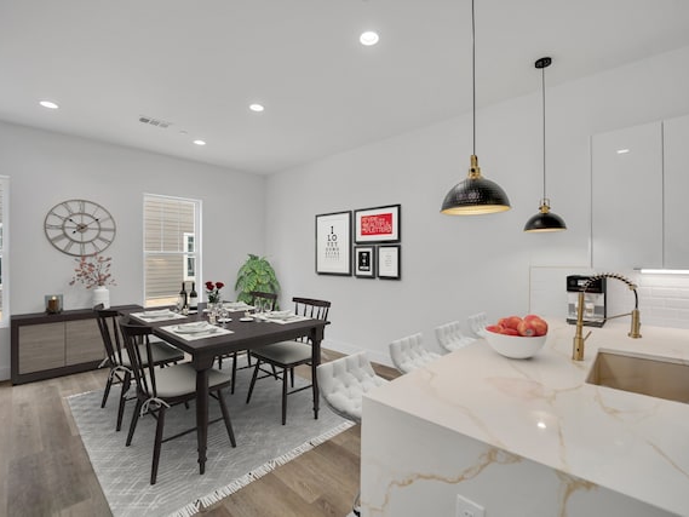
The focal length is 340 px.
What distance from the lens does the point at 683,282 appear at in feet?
8.03

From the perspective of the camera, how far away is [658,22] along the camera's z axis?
220 centimetres

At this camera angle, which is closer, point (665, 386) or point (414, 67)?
point (665, 386)

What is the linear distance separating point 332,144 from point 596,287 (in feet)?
11.1

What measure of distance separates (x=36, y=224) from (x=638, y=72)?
20.3ft

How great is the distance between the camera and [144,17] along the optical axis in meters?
2.16

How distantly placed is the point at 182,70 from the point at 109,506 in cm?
306

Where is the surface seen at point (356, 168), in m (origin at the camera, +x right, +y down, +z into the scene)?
(0.16, -1.24, 4.69)

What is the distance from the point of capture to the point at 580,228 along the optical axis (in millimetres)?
2858

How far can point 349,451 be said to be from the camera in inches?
97.2

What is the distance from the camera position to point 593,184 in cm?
250

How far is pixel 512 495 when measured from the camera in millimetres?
825

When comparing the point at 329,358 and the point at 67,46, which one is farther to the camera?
the point at 329,358

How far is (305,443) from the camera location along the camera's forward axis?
8.33 ft

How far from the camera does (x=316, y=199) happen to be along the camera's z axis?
17.3 feet

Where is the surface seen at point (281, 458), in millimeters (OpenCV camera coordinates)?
(-439, 1387, 2350)

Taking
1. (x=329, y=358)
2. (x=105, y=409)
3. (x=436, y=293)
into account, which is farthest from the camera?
(x=329, y=358)

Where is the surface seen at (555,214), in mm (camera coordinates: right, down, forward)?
(1709, -355, 2758)

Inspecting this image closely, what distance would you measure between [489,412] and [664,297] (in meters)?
2.41

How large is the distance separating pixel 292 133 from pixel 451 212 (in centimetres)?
285

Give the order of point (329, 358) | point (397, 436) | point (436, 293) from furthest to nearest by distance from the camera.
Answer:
point (329, 358)
point (436, 293)
point (397, 436)

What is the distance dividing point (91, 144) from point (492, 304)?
5206mm

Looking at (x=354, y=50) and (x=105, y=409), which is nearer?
(x=354, y=50)
